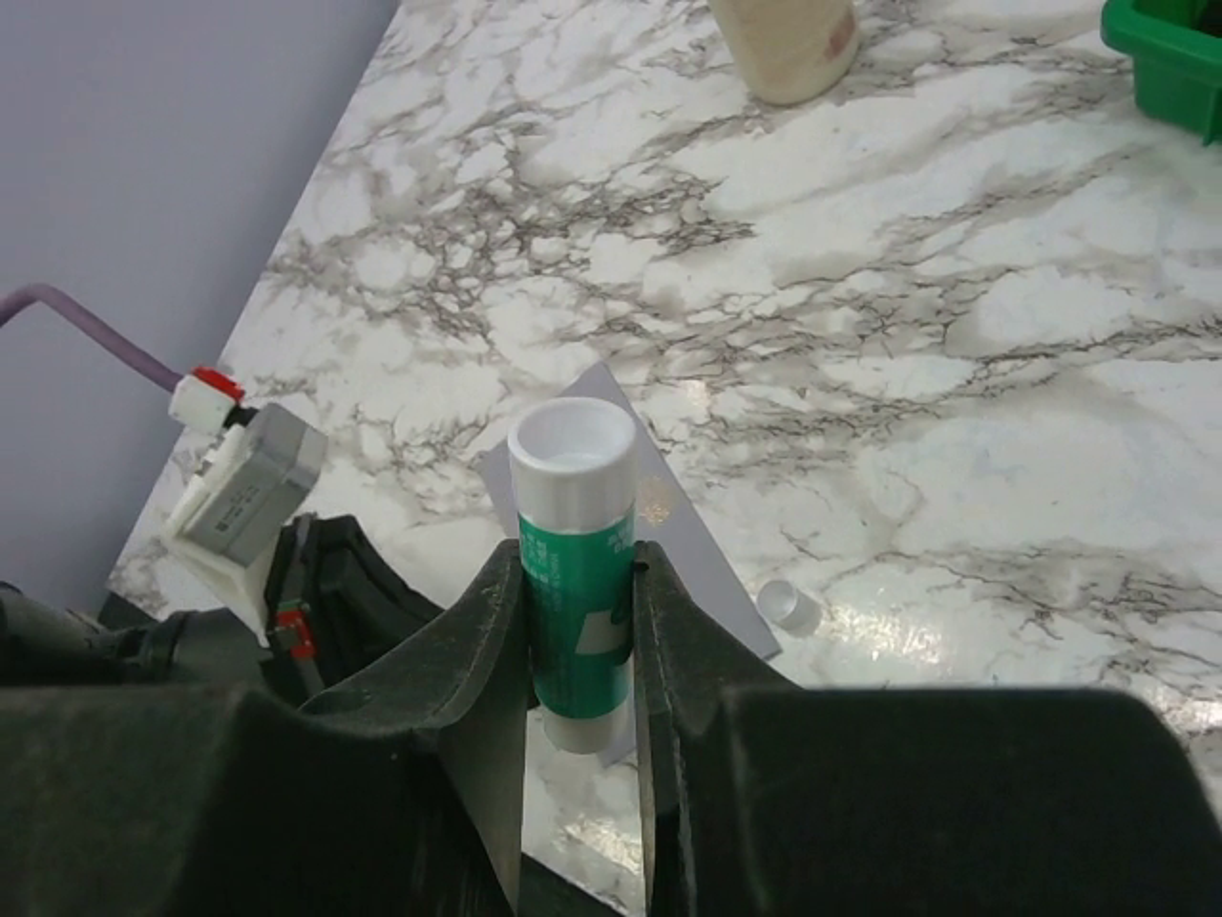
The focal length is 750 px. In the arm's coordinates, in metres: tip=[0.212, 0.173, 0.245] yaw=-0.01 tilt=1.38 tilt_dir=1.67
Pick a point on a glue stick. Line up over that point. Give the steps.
Glue stick: pixel (575, 444)
Where the gripper would land: (866, 719)
Gap right in the image ≈ 0.021 m, after correcting for the viewing angle (in raw pixels, the point is left of the landing spot)
Gap up in the image ≈ 0.003 m
Image right, in the arm's axes = (cos(yaw), sin(yaw)) = (cos(-0.01), sin(-0.01)) = (1.000, -0.010)
Image up, in the arm's axes = (-sin(yaw), cos(yaw)) = (0.010, 1.000)
Move = gap right × image right + gap up × image up = 0.021 × (1.000, -0.010) + 0.003 × (0.010, 1.000) = (0.021, 0.003) m
Goal = tip + move = (0.212, 0.173) + (0.021, 0.003) = (0.233, 0.176) m
Length of the move = √(0.021² + 0.003²) = 0.021 m
Lined up before moving (within 0.02 m)? 0.021 ≥ 0.02, so no
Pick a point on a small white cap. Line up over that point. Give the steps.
Small white cap: pixel (783, 602)
Where the gripper would land: (866, 719)
Gap right in the image ≈ -0.029 m
Gap up in the image ≈ 0.056 m
Image right, in the arm's axes = (cos(yaw), sin(yaw)) = (cos(-0.01), sin(-0.01)) = (1.000, -0.010)
Image up, in the arm's axes = (-sin(yaw), cos(yaw)) = (0.010, 1.000)
Move = gap right × image right + gap up × image up = -0.029 × (1.000, -0.010) + 0.056 × (0.010, 1.000) = (-0.028, 0.056) m
Goal = tip + move = (0.212, 0.173) + (-0.028, 0.056) = (0.184, 0.229) m
Length of the move = √((-0.028)² + 0.056²) = 0.063 m
Lined up before moving (within 0.02 m)? 0.063 ≥ 0.02, so no
